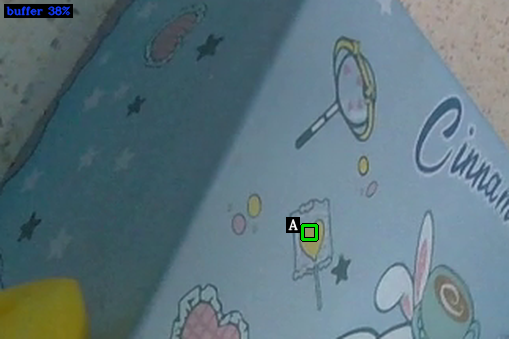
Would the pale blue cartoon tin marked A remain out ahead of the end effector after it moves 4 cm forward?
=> No.
